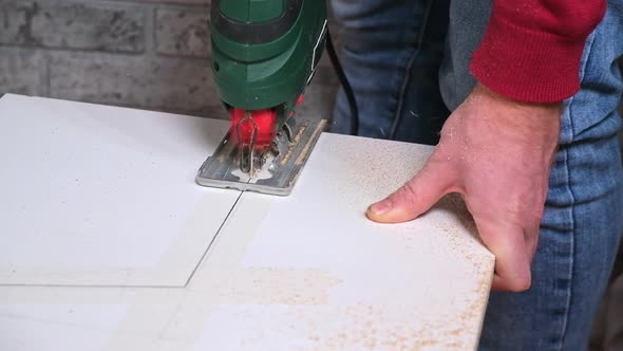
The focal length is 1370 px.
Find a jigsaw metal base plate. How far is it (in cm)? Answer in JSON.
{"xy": [272, 167], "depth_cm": 120.6}
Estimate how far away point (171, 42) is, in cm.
180.9
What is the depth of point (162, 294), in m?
1.029
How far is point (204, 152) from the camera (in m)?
1.242
